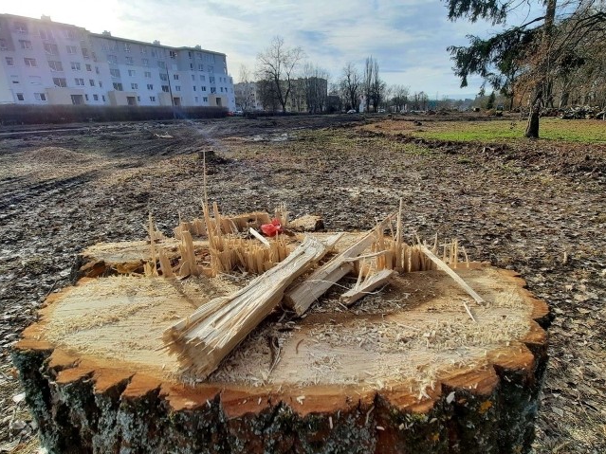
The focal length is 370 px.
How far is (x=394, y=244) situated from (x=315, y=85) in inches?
3207

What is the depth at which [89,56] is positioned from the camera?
186 feet

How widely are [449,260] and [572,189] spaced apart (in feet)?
21.8

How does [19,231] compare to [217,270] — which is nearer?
[217,270]

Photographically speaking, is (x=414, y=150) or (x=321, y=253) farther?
(x=414, y=150)

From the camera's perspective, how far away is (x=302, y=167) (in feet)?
36.1

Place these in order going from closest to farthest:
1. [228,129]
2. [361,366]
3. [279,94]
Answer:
[361,366]
[228,129]
[279,94]

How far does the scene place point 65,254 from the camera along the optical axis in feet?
16.1

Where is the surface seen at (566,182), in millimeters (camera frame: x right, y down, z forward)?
(5546, -937, 7446)

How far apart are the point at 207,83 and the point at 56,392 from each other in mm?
82157

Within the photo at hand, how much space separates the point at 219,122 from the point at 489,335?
3797 centimetres

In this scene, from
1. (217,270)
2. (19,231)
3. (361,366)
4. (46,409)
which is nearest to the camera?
(361,366)

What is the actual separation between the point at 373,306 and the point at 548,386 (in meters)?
1.60

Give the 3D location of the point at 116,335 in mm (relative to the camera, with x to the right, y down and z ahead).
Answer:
(-773, 450, 1581)

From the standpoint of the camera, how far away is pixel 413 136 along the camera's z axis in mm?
16949

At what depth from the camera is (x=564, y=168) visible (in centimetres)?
827

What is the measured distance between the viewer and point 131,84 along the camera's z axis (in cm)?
6323

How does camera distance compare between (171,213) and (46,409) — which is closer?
(46,409)

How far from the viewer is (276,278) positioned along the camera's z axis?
1.75 m

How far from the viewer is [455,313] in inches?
63.9

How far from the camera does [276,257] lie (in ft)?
7.08

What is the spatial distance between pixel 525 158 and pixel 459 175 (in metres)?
2.50

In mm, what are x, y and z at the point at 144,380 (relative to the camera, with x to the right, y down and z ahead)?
(-545, 532, 1311)
